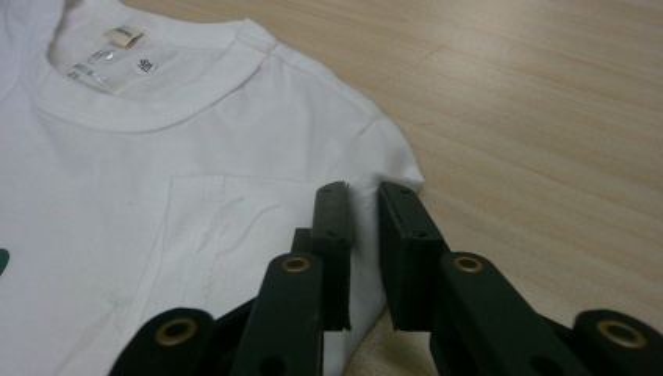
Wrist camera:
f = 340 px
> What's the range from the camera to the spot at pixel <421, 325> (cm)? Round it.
7 cm.
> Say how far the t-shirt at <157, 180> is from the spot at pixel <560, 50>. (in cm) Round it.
19 cm.
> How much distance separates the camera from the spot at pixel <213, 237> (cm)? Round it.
11 cm.
